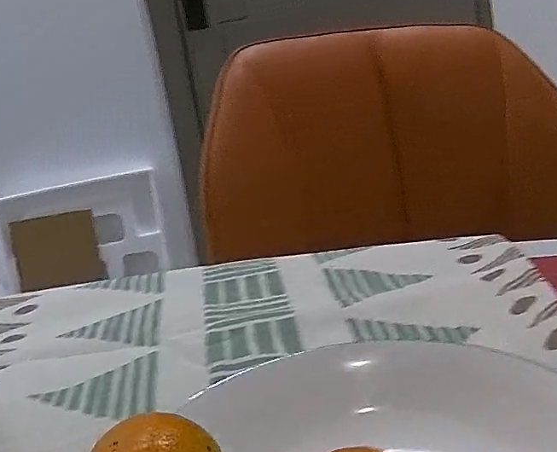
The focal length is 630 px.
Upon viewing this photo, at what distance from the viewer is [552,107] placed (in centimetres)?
68.7

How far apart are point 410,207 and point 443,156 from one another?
2.86 inches

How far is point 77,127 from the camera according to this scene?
160.5 centimetres

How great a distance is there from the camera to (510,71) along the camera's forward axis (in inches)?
28.01

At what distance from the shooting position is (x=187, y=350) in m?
0.361

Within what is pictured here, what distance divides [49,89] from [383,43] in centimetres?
109.4

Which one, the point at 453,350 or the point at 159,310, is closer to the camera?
the point at 453,350

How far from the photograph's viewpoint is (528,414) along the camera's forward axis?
0.784 feet

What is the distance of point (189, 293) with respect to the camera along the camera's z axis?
443 mm

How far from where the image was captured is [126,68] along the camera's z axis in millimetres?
1569

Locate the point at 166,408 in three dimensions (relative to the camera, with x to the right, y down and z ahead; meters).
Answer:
(-0.056, 0.092, 0.309)

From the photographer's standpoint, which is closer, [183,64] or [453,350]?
[453,350]

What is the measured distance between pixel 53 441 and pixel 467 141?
58.6cm

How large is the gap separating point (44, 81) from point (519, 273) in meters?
1.450

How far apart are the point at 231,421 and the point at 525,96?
592 millimetres

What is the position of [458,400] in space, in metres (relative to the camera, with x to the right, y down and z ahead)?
(0.078, 0.070, 0.257)

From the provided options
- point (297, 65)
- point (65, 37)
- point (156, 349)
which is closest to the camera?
point (156, 349)

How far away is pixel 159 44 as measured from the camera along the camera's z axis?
1555mm

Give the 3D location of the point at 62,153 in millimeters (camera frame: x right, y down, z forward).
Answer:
(-563, -203, 1624)

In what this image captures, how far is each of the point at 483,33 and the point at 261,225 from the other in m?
0.380

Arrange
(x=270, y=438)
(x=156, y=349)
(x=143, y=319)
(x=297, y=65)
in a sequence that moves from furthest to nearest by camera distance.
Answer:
(x=297, y=65)
(x=143, y=319)
(x=156, y=349)
(x=270, y=438)

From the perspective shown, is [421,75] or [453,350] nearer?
[453,350]

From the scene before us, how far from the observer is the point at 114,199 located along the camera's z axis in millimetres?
1649
